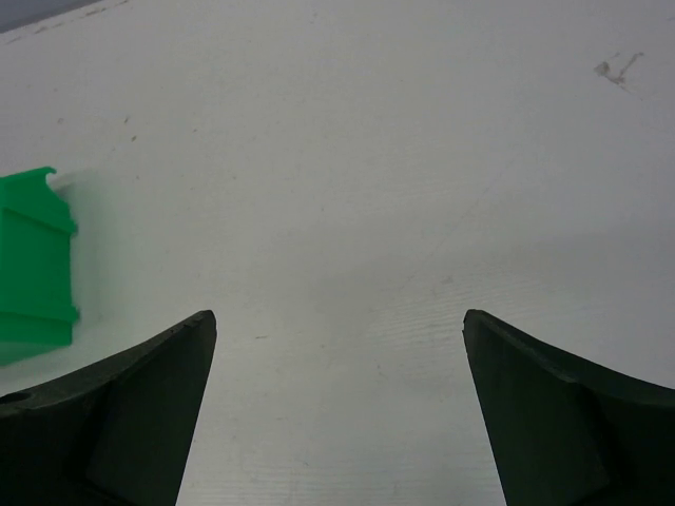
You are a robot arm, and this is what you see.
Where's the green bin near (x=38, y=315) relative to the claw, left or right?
left
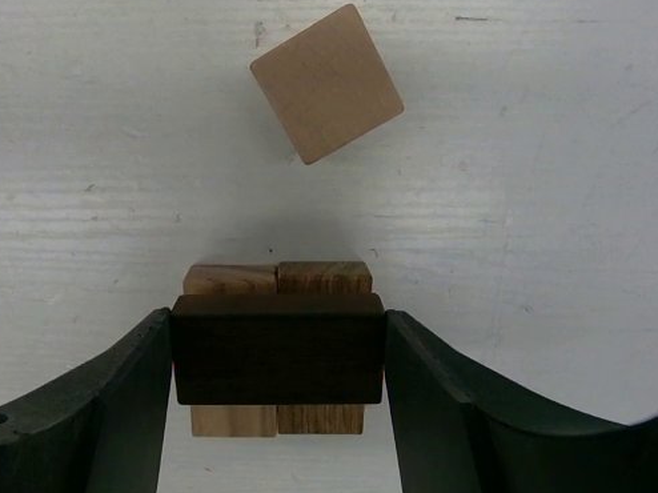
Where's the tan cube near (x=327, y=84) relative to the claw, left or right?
right
